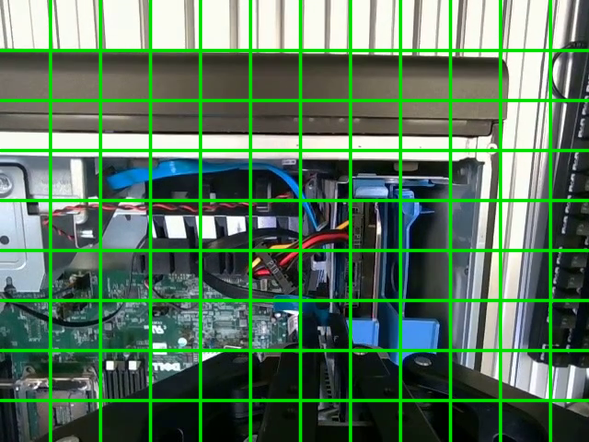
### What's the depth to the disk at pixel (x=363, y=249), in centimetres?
19.2

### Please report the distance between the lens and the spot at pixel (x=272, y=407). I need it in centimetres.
7.6

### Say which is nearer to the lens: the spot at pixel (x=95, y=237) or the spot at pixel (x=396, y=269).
spot at pixel (x=95, y=237)

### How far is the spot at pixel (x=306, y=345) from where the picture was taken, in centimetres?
11.1

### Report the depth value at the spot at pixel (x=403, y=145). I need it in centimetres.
16.7

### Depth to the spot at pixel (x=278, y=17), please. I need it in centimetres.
32.1

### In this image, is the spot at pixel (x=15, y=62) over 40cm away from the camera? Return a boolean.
False

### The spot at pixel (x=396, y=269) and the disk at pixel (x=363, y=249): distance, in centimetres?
5.2

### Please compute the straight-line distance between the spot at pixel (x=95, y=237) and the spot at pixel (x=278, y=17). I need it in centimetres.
25.0

